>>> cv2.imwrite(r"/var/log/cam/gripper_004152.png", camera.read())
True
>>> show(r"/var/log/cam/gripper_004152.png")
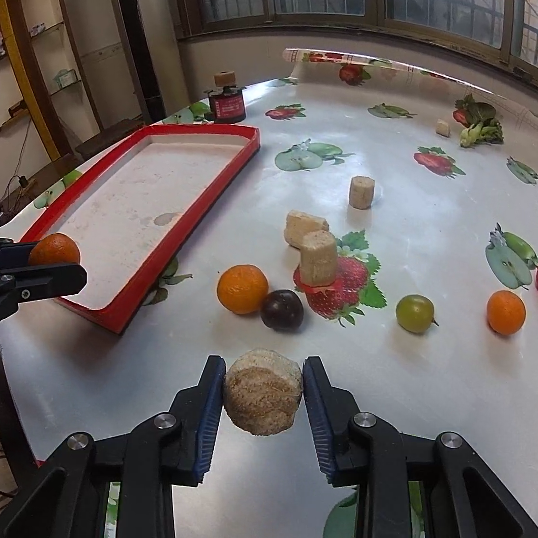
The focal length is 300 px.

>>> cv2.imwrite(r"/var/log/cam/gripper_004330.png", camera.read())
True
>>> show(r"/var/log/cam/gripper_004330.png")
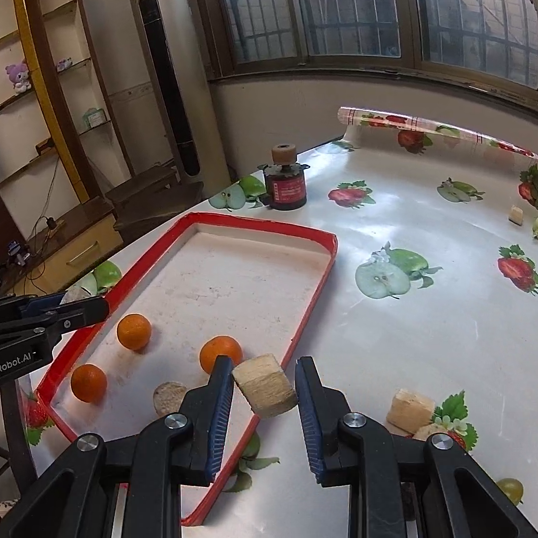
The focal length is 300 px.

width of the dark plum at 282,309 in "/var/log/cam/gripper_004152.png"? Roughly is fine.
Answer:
28 millimeters.
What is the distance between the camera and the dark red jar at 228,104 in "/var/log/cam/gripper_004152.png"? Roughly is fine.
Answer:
411 millimeters.
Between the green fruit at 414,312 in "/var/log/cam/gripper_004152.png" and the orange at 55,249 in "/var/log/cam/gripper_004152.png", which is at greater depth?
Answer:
The green fruit.
